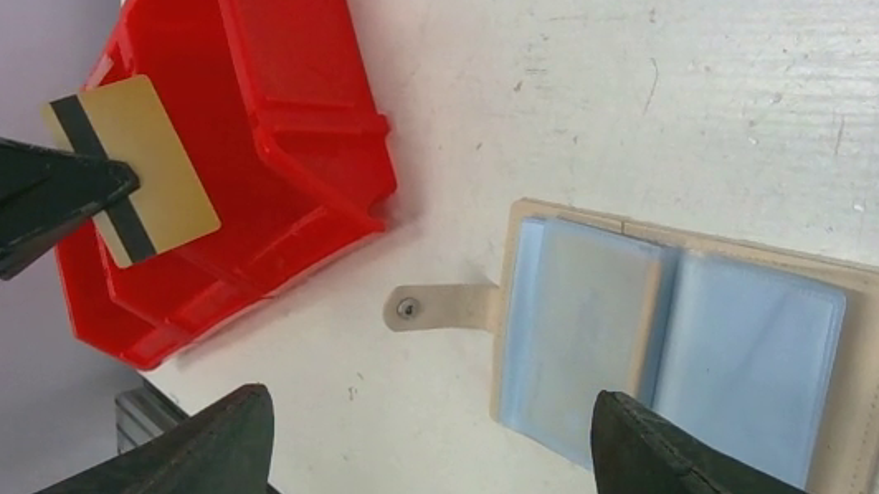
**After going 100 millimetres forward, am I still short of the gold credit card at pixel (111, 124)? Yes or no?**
Yes.

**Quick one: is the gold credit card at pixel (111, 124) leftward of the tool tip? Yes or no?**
Yes.

